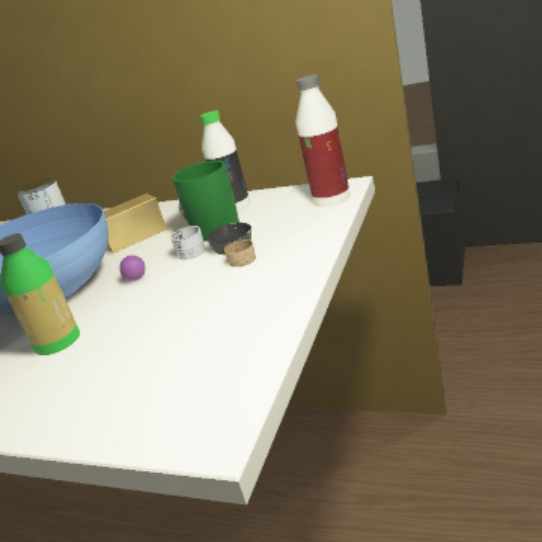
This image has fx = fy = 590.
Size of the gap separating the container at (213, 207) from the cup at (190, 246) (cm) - 1.2 cm
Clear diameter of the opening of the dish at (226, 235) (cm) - 6.4 cm
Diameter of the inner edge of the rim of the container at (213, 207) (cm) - 7.4 cm
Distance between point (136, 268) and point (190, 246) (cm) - 8.4 cm
